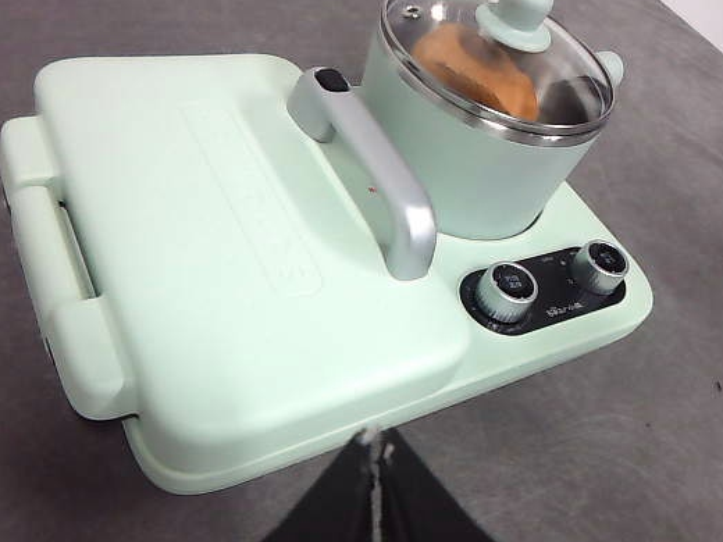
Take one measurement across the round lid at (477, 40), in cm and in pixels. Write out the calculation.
Real size ≈ 15.3 cm
Edges: (385, 3), (612, 94)
Size in the image = √((612 - 385)² + (94 - 3)²) = 245 px
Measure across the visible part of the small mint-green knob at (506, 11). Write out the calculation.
Real size ≈ 4.1 cm
Edges: (477, 9), (547, 14)
Size in the image = √((547 - 477)² + (14 - 9)²) = 70 px
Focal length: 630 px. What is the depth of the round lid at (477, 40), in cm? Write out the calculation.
Depth = focal length · real size / size in the image = 630 · 15.3 / 245 = 39.3 cm
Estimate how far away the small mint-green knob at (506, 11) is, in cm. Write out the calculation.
Depth = focal length · real size / size in the image = 630 · 4.1 / 70 = 36.9 cm
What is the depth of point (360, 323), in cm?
30.3
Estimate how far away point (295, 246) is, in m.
0.322
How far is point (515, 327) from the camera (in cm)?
37.3
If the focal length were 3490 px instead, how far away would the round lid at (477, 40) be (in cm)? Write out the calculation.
Depth = focal length · real size / size in the image = 3490 · 15.3 / 245 = 217.9 cm
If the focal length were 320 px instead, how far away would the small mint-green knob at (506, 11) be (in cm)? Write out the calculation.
Depth = focal length · real size / size in the image = 320 · 4.1 / 70 = 18.7 cm
